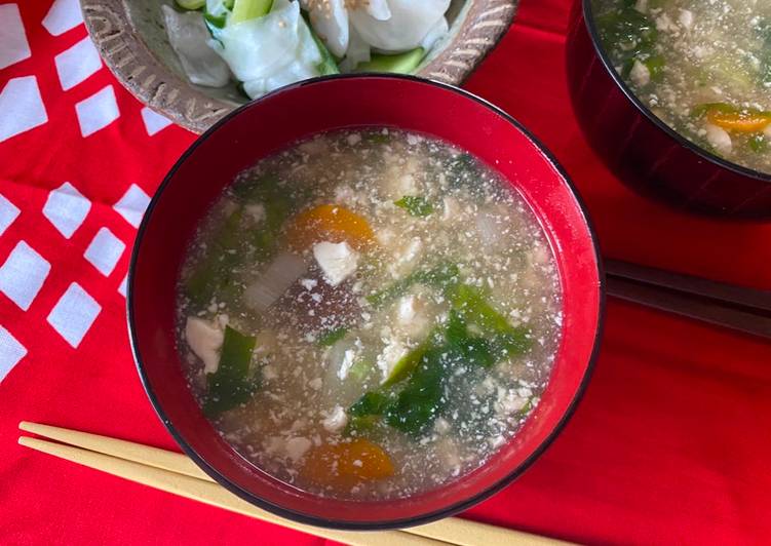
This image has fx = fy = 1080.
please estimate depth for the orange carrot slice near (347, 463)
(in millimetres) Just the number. 278
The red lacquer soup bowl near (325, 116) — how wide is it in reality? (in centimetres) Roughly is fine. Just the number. 12
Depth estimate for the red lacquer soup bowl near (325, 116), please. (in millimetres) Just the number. 304
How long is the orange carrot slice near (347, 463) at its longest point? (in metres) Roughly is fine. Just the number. 0.02
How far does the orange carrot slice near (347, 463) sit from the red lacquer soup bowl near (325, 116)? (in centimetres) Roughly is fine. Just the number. 10
